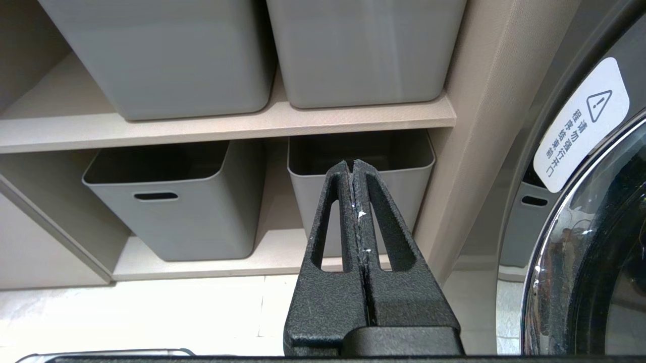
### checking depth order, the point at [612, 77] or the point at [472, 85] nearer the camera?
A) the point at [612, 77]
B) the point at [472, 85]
A)

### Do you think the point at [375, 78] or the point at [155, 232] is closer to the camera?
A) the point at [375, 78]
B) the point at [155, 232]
A)

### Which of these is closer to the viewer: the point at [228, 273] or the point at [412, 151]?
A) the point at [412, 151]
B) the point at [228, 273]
A)

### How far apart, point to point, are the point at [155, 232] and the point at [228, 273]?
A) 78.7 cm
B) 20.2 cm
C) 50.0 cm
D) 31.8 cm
B)

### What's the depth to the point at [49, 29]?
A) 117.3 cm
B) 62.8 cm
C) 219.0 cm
B)

